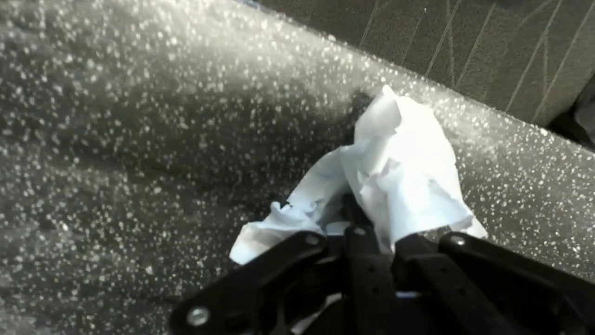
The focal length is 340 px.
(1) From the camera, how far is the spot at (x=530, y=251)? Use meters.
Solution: 0.199 meters
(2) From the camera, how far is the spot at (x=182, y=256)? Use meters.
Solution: 0.172 meters
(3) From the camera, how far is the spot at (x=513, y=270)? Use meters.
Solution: 0.103 meters
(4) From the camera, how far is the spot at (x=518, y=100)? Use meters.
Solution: 1.102 meters
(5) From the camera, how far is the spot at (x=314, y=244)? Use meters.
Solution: 0.117 meters
